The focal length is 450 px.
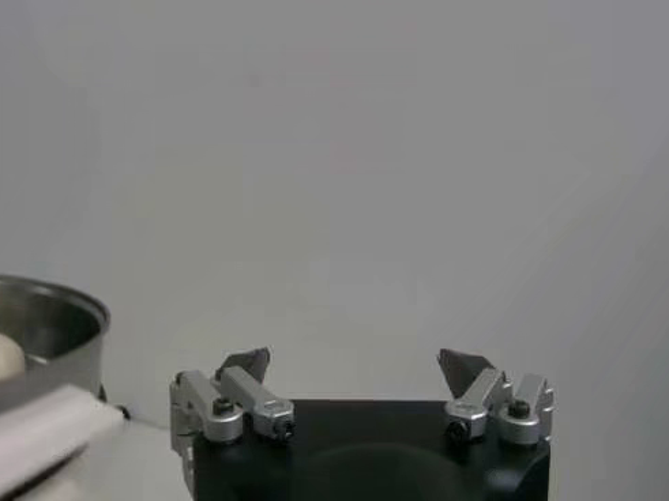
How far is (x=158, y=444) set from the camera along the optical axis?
56.3 centimetres

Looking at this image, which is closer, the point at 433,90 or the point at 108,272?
the point at 433,90

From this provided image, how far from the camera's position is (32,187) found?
624 mm

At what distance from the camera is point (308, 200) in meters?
0.529

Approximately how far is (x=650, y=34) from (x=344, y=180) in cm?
33.3

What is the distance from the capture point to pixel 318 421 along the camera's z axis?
0.514 feet

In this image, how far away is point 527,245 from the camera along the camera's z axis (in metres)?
0.475

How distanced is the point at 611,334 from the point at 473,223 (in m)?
0.183

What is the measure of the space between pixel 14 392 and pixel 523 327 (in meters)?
0.452

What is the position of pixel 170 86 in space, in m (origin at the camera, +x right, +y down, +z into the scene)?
(-0.207, -0.208, 0.563)

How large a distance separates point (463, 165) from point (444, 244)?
0.088 metres

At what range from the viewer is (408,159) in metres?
0.497

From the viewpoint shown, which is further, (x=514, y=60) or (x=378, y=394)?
(x=378, y=394)

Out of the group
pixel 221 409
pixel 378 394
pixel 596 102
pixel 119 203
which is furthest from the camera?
pixel 119 203

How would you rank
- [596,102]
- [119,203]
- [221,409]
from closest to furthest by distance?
[221,409] < [596,102] < [119,203]

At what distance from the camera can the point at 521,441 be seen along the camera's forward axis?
0.148m

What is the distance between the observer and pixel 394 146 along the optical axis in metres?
0.499

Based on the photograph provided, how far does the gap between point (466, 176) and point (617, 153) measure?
148mm

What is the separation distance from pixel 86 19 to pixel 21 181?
0.242m

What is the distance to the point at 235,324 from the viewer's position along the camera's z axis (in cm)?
56.5

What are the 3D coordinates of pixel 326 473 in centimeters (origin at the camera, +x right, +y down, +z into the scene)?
(-0.2, 6.5, 12.9)

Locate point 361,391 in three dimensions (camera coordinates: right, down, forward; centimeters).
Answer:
(3.3, 16.9, 53.3)

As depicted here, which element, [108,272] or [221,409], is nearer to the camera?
[221,409]
